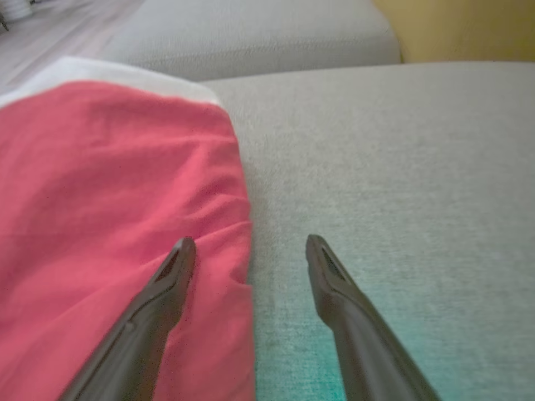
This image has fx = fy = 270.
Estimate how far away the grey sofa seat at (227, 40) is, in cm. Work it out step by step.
Real size ≈ 50.9 cm
Endpoints: (112, 40), (396, 40)
Size in the image = 396 - 112 = 284 px
Depth = focal length · real size / size in the image = 270 · 50.9 / 284 = 48.4 cm
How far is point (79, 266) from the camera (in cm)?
11.1
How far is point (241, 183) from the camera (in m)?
0.129
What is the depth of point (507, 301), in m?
0.114
